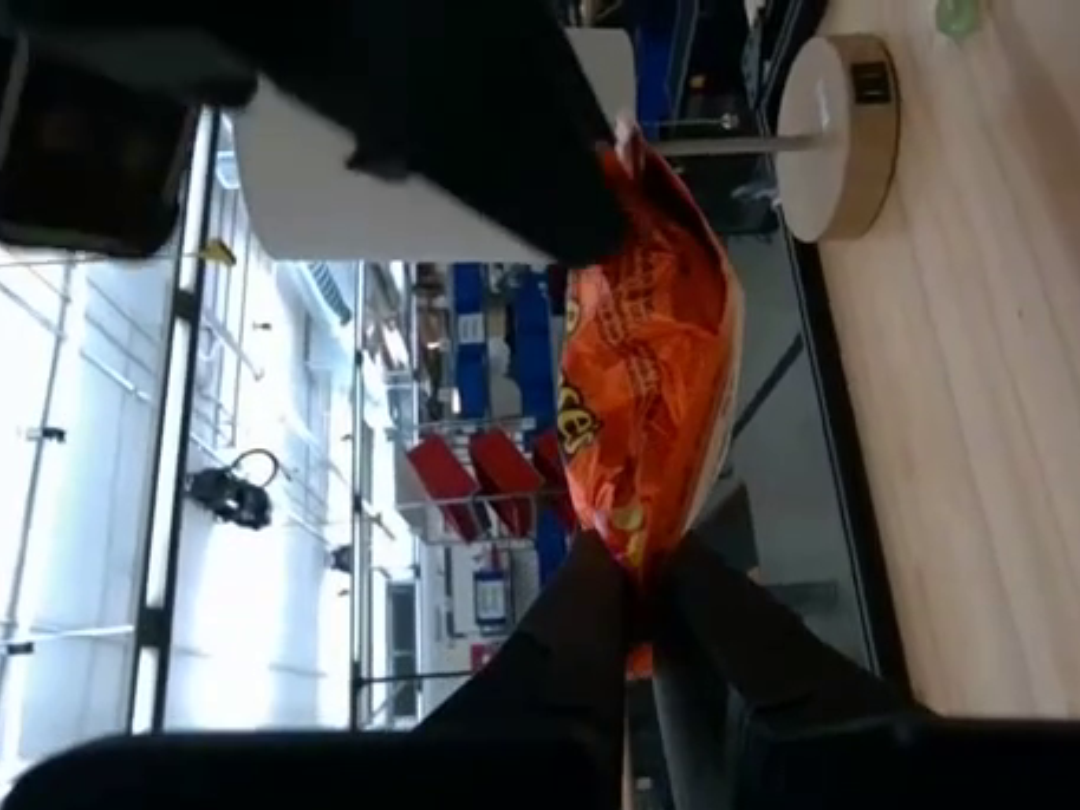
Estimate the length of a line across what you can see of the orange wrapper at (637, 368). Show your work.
True size ≈ 2.3 cm
Endpoints: (564, 363), (736, 375)
Apparent size = √((736 − 564)² + (375 − 363)²) = 172 px
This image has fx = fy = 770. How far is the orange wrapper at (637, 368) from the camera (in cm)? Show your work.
Distance = focal length × true size / apparent size = 770 × 2.3 / 172 = 10.3 cm
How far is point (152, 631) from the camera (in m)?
2.463
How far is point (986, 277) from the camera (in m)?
0.399
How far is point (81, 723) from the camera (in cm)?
317.0
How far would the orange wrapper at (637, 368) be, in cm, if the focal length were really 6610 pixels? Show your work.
Distance = focal length × true size / apparent size = 6610 × 2.3 / 172 = 88.4 cm
